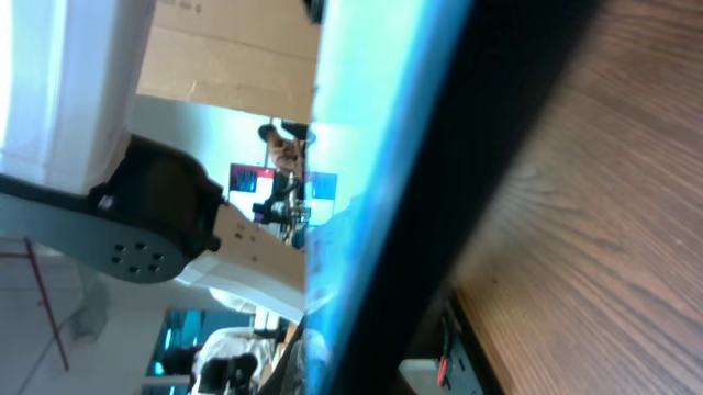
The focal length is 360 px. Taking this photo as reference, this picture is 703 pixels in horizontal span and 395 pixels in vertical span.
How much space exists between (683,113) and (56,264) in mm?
4471

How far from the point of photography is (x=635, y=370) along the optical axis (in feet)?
0.824

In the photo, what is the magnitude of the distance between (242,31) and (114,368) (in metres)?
4.382

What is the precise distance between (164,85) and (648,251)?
0.849 m

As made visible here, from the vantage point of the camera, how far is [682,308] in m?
0.229

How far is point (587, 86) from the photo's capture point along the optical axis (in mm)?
316

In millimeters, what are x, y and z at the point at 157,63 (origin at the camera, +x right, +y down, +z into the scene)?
(-402, -280, 745)

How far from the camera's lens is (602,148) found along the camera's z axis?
29.5 cm

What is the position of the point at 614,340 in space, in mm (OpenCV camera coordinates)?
(202, 110, 267)

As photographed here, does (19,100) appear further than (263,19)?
No

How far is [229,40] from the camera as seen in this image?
2.436ft

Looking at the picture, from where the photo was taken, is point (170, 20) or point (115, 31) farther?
point (170, 20)

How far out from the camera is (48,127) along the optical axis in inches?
7.84

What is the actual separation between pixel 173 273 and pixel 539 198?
1.114 feet

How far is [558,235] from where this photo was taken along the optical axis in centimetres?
32.8

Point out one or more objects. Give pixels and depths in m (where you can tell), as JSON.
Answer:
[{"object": "phone", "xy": [423, 219]}, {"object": "wooden table", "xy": [594, 219], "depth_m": 0.294}, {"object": "white link", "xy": [67, 78], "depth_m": 0.186}]

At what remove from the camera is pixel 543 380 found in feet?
1.069

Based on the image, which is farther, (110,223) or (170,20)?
(170,20)
